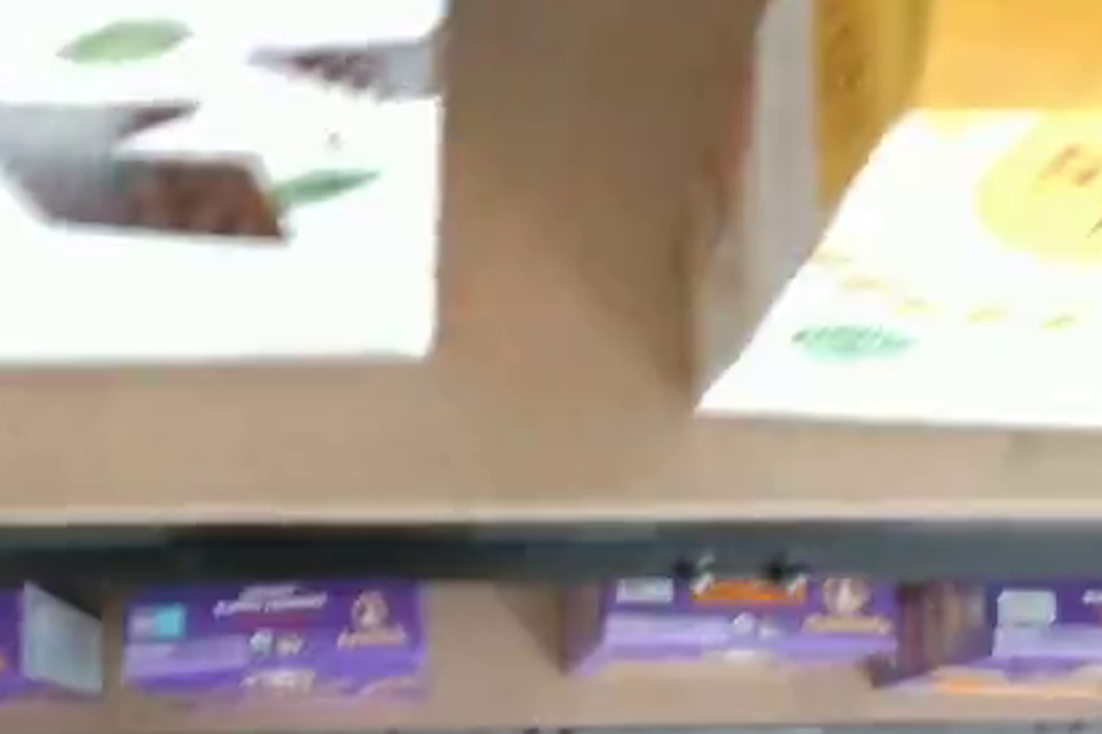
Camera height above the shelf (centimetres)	29.5
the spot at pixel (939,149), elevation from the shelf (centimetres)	12.6
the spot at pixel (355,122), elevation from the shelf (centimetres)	10.8
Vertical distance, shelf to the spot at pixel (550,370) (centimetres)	0.0
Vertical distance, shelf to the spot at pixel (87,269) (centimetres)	5.8
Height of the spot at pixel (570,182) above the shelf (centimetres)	0.0
